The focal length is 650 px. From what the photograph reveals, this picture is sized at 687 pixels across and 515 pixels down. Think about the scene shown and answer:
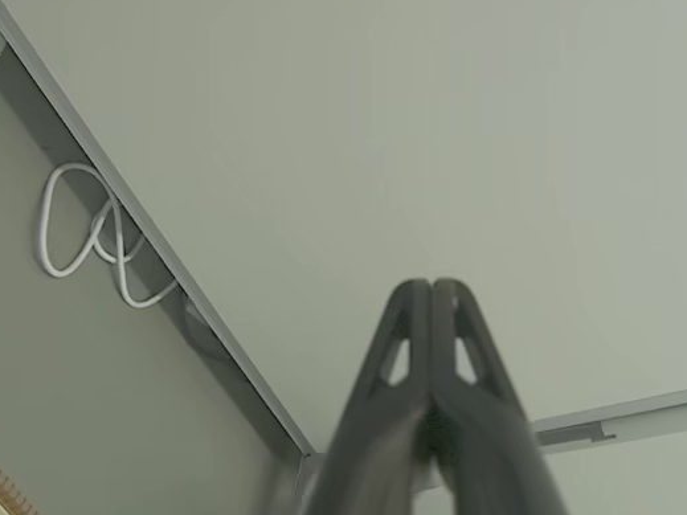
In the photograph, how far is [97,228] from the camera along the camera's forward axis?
81.4 cm

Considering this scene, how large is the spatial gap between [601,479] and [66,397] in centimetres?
71.6

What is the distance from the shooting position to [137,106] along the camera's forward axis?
0.705m

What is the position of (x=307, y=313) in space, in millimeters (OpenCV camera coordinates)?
(-42, 69, 826)

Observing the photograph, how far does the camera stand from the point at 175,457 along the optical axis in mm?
832

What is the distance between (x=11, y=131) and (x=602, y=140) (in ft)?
2.055

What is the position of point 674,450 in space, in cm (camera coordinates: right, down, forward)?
(46.8, 27.6, 85.5)

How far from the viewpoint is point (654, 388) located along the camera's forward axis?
0.802m

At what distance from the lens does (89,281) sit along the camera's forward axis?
786 millimetres

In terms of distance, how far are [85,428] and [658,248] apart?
65.2 centimetres

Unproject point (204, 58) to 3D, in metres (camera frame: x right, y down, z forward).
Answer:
(-0.134, -0.196, 0.661)

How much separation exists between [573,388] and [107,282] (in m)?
0.598

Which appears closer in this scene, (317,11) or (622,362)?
(317,11)

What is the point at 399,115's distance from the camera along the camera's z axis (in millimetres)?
656

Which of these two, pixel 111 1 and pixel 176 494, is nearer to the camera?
pixel 111 1

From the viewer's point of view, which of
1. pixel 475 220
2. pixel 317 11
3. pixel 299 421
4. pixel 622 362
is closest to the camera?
pixel 317 11

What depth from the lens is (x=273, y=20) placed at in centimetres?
62.6

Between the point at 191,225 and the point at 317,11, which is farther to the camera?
the point at 191,225

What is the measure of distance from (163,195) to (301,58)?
23.4 centimetres

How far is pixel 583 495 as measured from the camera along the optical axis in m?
0.931

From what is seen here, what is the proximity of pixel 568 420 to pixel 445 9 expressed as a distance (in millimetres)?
572

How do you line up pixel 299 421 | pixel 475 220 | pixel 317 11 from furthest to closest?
pixel 299 421
pixel 475 220
pixel 317 11

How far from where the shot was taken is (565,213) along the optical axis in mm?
683
